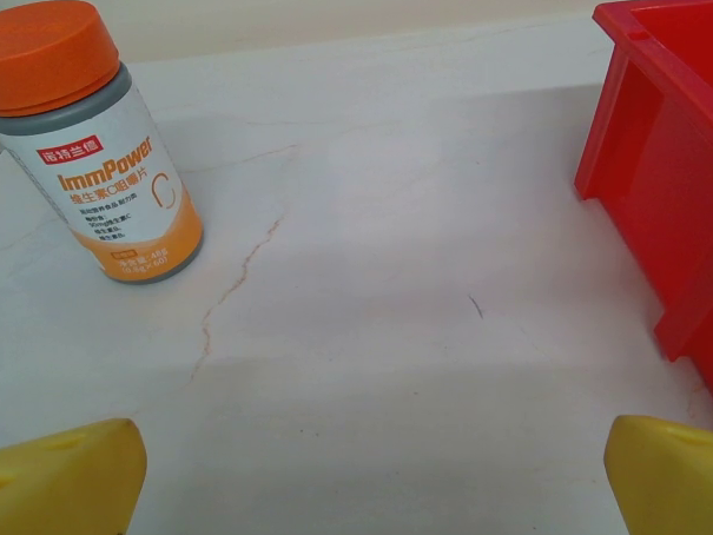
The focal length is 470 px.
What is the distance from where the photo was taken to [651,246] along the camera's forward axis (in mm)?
184

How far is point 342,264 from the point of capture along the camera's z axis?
21.7cm

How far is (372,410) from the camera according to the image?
0.167 metres

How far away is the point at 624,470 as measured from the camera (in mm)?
86

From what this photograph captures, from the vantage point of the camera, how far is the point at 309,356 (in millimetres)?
185

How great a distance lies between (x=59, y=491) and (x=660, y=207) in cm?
20.0

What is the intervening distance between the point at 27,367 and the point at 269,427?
0.371 ft

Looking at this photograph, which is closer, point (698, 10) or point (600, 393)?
point (600, 393)

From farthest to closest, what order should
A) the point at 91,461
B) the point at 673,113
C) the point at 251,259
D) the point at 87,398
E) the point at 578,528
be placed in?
1. the point at 251,259
2. the point at 87,398
3. the point at 673,113
4. the point at 578,528
5. the point at 91,461

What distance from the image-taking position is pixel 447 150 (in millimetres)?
270

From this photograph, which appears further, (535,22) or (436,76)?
(535,22)

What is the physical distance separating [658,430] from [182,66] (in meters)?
0.420

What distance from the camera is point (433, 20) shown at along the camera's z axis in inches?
15.66

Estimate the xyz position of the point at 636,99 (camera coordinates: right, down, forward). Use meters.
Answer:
(0.111, -0.066, 0.180)

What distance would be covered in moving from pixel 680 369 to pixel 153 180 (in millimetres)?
216

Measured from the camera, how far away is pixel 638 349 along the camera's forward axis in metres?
0.171

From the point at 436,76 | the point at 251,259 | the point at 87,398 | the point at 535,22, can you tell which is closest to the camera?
the point at 87,398

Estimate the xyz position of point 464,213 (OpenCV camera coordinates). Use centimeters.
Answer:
(5.4, -2.7, 23.2)

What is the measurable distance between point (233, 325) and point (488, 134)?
184 mm

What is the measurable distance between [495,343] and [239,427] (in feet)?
0.333

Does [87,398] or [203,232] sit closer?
[87,398]

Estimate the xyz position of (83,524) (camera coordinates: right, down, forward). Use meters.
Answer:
(-0.046, 0.043, 0.077)

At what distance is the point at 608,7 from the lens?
0.190 meters
